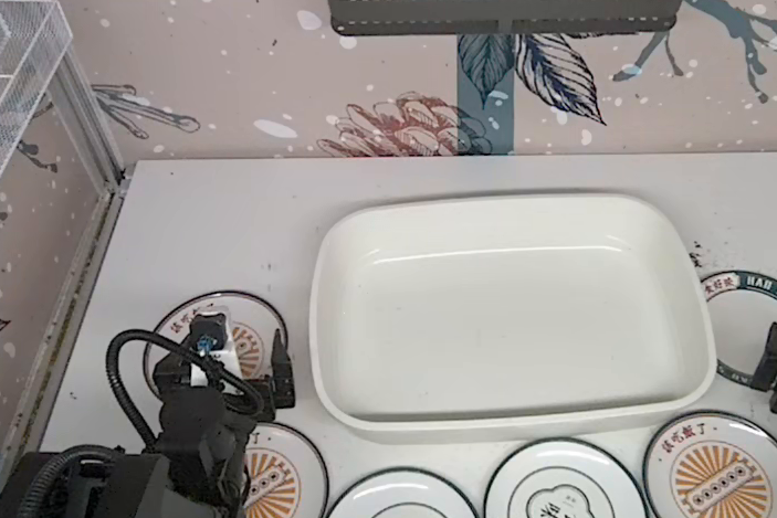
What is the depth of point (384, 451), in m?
0.937
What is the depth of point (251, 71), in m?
1.154
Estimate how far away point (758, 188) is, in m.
1.218
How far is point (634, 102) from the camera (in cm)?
120.8
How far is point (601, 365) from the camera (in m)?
1.001
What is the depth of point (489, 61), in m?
1.148
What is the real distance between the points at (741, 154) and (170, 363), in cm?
89.5
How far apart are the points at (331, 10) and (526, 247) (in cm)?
41.0
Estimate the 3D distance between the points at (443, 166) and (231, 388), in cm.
57.9
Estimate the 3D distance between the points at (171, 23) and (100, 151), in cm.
25.7
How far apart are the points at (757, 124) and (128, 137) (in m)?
0.963
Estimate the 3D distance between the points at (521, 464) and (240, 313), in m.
0.416
